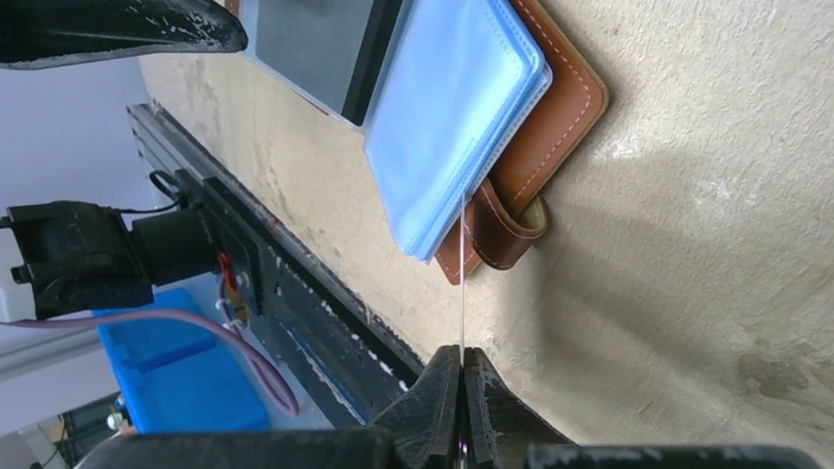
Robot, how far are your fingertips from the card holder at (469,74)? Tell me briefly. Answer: 83 mm.
